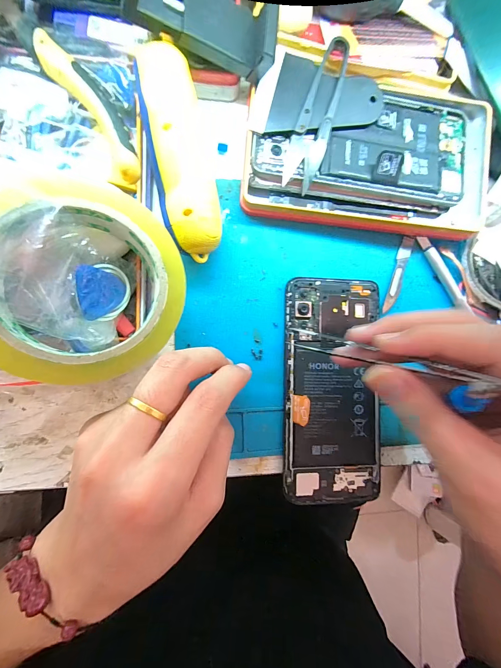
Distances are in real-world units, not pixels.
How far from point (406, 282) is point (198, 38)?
209mm

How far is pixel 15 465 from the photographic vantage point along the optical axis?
187 mm

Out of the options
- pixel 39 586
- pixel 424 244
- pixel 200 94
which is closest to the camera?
pixel 39 586

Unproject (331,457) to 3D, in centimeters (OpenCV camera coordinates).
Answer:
(5.7, 8.7, 20.6)

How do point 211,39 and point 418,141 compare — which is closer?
point 211,39

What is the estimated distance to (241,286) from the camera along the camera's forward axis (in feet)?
0.689

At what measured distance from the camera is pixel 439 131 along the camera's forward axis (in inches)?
8.57

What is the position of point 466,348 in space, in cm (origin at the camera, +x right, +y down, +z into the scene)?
(9.0, 0.6, 12.3)

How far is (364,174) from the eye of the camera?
0.206m

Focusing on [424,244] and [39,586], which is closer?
[39,586]

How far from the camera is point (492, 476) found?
0.420 feet

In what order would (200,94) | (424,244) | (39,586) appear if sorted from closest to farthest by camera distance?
(39,586) < (200,94) < (424,244)

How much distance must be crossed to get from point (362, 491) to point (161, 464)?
0.153m

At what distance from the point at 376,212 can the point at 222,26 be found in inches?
5.91

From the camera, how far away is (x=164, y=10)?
0.161 m

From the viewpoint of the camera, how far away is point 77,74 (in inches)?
6.39

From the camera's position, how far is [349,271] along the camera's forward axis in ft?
0.727

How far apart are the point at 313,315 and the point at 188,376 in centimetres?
10.2

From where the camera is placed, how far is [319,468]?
205 mm

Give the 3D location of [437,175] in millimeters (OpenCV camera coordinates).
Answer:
(135, -115, 214)

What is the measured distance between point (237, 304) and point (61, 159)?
136mm

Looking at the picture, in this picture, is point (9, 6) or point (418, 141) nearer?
point (9, 6)

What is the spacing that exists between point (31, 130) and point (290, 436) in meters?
0.247
